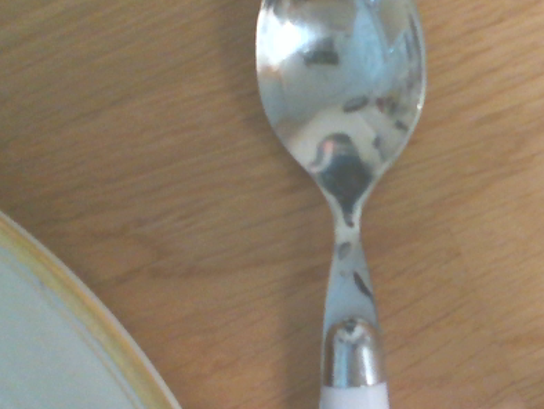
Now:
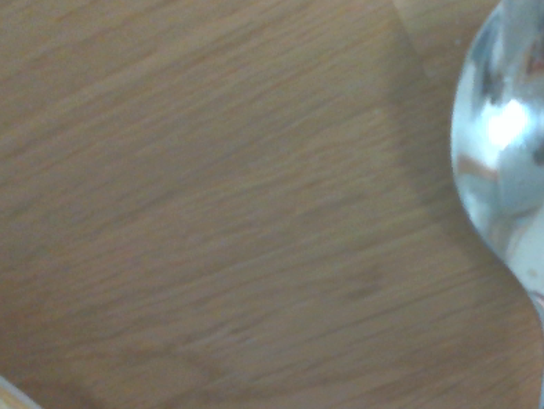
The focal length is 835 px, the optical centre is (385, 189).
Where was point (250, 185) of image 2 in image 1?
[199, 93]
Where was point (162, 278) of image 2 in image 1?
[118, 170]
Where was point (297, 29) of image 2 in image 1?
out of view
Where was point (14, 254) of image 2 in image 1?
out of view
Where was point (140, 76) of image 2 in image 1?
out of view
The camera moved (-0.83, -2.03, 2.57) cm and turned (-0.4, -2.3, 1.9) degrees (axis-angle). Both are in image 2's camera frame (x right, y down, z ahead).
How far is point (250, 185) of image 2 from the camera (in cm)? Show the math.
Same point in image 1: (199, 93)
Lens distortion: small
Without the rotation = (199, 93) rotated by (0.4, 2.3, -1.9) degrees = (231, 94)
Parallax in y = 94 - 185 = -91 px
Pixels from centre = 94 - 189 = -95 px
Depth = (focal length · move down - pixels from centre · move ahead) / parallax = (835 · (-2.03) - (-95) · 2.57) / (-91) = (-1695.05 - (-244.15)) / (-91) = -1450.9 / (-91) = 15.9 cm
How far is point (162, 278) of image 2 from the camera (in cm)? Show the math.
Same point in image 1: (118, 170)
Lens distortion: small
Without the rotation = (118, 170) rotated by (0.4, 2.3, -1.9) degrees = (154, 173)
Parallax in y = 173 - 278 = -105 px
Pixels from centre = 173 - 189 = -16 px
Depth = (focal length · move down - pixels from centre · move ahead) / parallax = (835 · (-2.03) - (-16) · 2.57) / (-105) = (-1695.05 - (-41.12)) / (-105) = -1653.93 / (-105) = 15.8 cm
